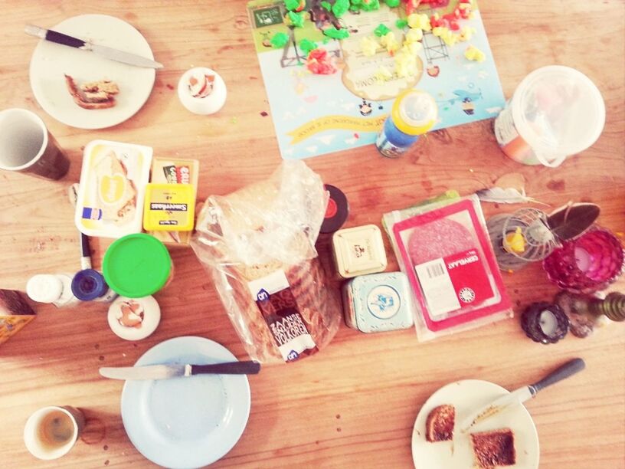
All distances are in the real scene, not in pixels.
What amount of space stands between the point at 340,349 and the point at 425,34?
0.57m

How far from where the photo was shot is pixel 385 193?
848 mm

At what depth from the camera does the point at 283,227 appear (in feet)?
2.45

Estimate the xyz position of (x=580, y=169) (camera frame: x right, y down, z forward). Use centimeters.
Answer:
(47, -11, 88)

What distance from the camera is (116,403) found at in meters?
0.76

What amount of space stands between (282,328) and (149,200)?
0.27 metres

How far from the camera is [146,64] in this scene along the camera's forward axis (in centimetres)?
82

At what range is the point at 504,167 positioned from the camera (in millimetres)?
872

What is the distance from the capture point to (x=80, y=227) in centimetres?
75

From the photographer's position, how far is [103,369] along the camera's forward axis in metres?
0.73

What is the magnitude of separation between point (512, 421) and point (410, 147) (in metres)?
0.46

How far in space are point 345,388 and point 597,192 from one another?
1.81 feet

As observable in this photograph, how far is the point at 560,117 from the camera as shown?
32.5 inches

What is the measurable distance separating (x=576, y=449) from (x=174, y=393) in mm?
639

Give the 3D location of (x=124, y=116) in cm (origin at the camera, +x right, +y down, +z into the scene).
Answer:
(-30, -19, 82)

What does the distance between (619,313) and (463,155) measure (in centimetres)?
34

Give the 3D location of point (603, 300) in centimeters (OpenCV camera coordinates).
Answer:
(46, 10, 79)

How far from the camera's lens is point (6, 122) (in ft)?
2.40
